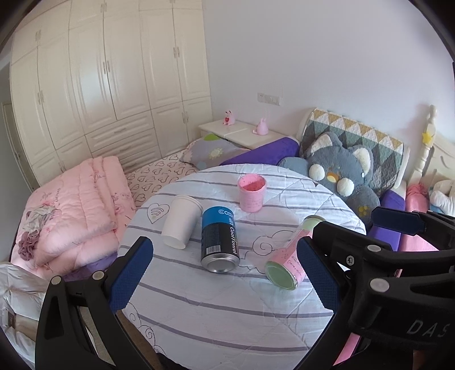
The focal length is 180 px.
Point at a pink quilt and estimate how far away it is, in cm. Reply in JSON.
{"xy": [90, 198], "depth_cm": 77.1}
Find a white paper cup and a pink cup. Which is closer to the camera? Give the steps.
White paper cup: at (185, 211), depth ≈ 33.6 cm
Pink cup: at (252, 185), depth ≈ 41.2 cm
Compare the depths: 33.6 < 41.2
Closer: white paper cup
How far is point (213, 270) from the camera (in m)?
0.273
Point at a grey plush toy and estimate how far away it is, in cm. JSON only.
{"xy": [345, 171], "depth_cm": 73.1}
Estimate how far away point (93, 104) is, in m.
1.280
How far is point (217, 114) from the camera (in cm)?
209.1
